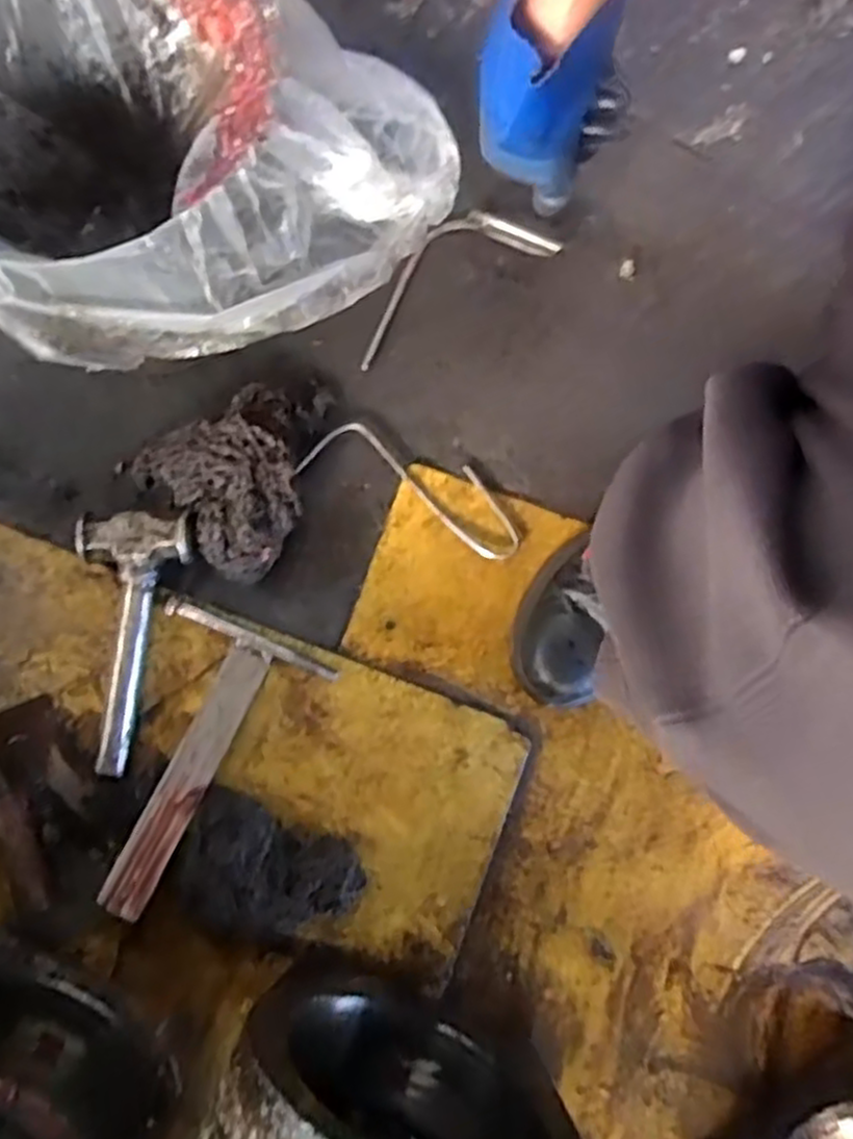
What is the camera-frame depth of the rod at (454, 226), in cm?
70.1
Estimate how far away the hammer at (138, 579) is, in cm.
64.0
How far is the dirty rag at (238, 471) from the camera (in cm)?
66.2
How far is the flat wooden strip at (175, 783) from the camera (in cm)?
62.1
